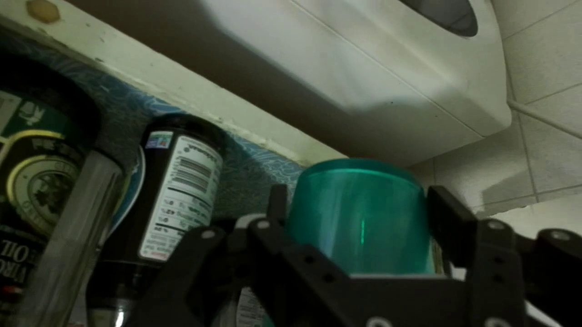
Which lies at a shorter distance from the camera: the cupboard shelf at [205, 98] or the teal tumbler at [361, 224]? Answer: teal tumbler
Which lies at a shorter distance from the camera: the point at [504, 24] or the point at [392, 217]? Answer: point at [392, 217]
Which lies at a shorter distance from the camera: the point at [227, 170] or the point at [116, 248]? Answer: point at [116, 248]
